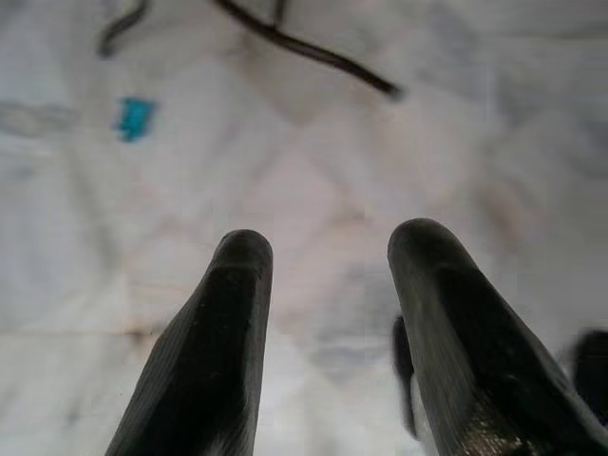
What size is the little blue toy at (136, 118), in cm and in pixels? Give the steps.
Actual size ≈ 9.2 cm
Edge pixels: (132, 142), (140, 98)
Apparent size = √((140 - 132)² + (142 - 98)²) = 45 px
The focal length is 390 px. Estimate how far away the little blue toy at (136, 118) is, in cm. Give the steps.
Depth = focal length · actual size / apparent size = 390 · 9.2 / 45 = 79.7 cm
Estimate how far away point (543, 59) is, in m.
0.83
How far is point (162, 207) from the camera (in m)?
0.79
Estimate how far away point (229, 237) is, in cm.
10.3
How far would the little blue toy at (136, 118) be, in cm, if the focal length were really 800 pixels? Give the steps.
Depth = focal length · actual size / apparent size = 800 · 9.2 / 45 = 163.6 cm
